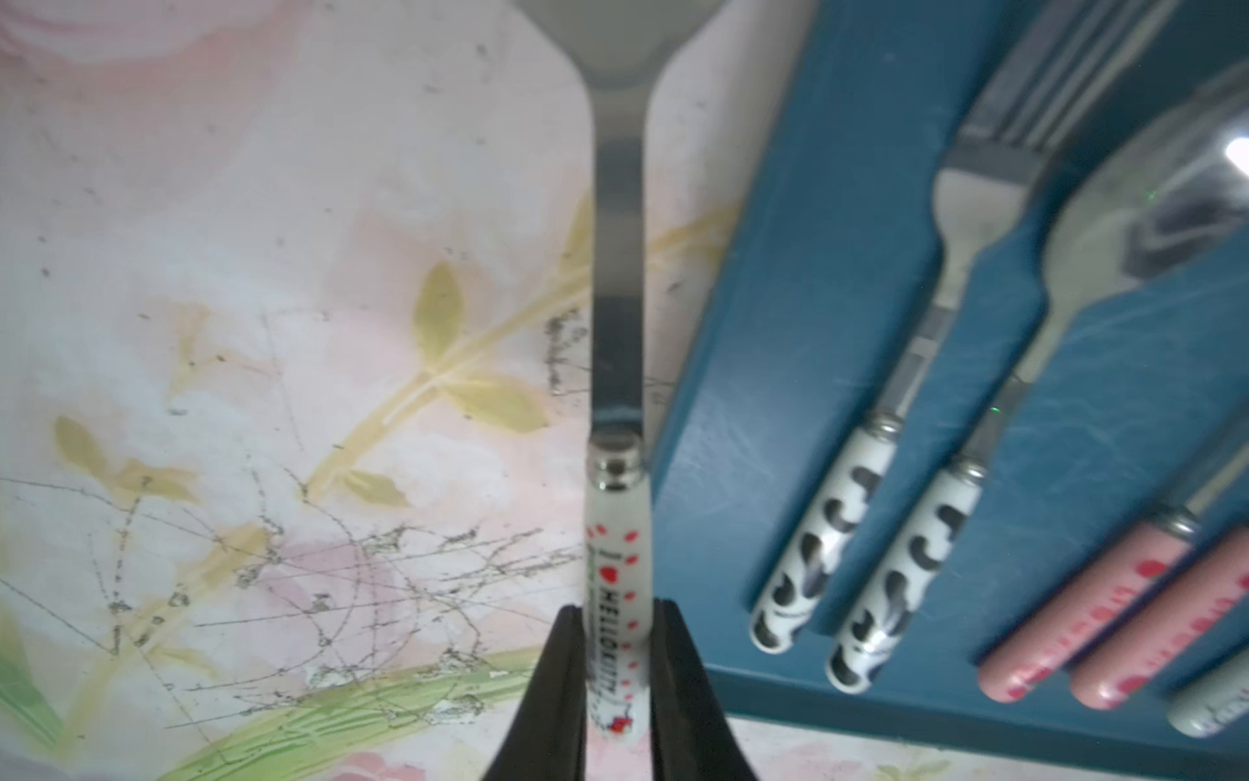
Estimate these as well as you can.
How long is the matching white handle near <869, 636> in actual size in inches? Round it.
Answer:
Around 3 inches
